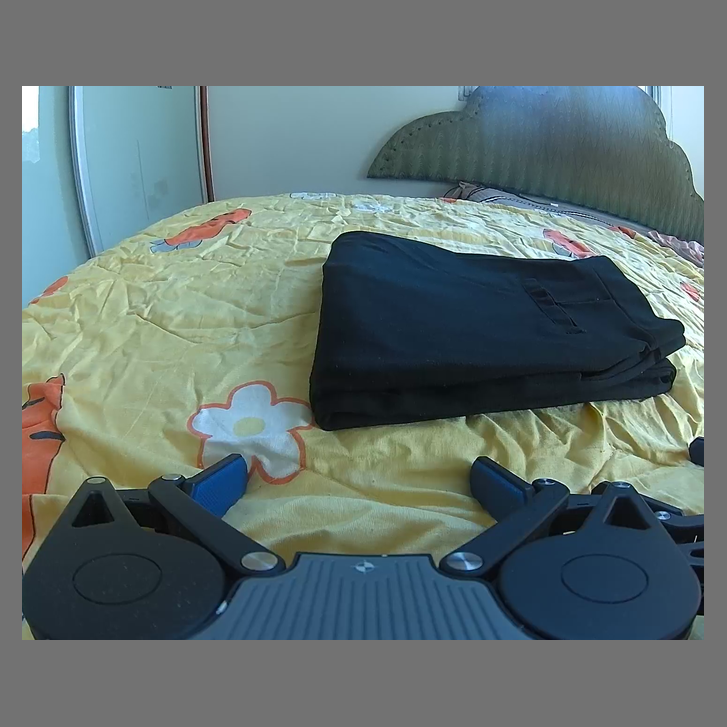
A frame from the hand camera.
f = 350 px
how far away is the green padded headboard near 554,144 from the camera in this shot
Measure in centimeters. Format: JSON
{"estimate_cm": 114.8}
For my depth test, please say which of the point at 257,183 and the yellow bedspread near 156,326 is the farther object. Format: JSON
{"estimate": "point at 257,183"}
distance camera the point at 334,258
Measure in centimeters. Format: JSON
{"estimate_cm": 25.8}
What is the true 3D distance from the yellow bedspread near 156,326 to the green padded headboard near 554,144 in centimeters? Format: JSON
{"estimate_cm": 165.5}
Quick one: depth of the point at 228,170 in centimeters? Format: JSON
{"estimate_cm": 134.9}
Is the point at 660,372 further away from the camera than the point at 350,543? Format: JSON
{"estimate": true}
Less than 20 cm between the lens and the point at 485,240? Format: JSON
{"estimate": false}
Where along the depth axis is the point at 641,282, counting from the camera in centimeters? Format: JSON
{"estimate_cm": 38.4}
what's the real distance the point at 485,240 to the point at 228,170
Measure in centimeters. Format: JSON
{"estimate_cm": 140.3}
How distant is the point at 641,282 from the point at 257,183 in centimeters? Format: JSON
{"estimate_cm": 151.6}
